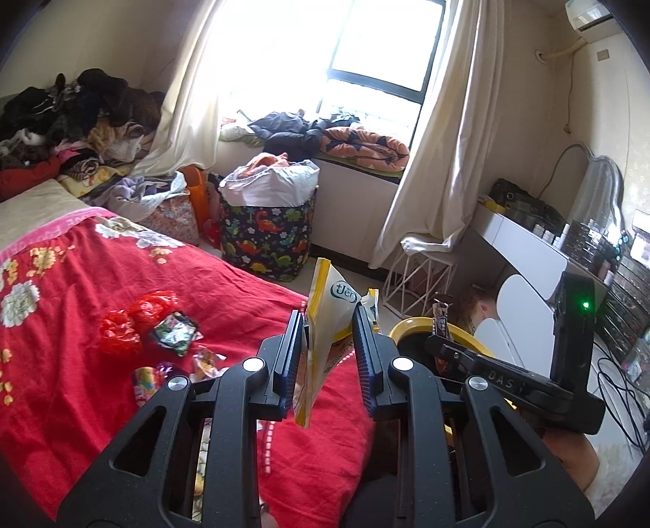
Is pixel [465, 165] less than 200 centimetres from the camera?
Yes

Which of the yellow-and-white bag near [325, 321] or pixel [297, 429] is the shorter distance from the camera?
yellow-and-white bag near [325, 321]

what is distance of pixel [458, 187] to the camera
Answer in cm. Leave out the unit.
107.9

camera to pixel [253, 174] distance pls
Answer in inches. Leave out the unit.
43.8

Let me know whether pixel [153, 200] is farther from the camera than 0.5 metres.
Yes

